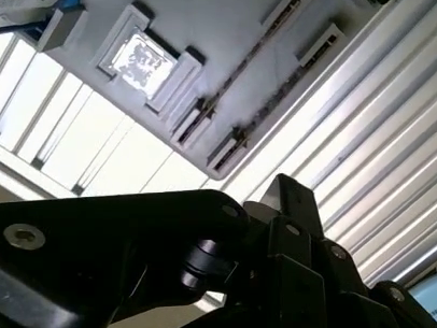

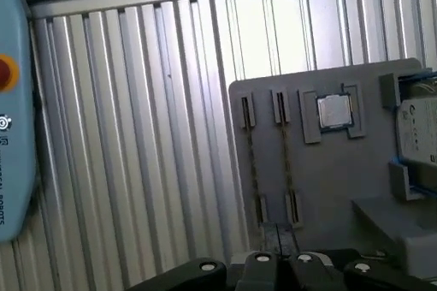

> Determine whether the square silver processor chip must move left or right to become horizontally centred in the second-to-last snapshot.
right
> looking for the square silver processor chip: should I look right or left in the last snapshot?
right
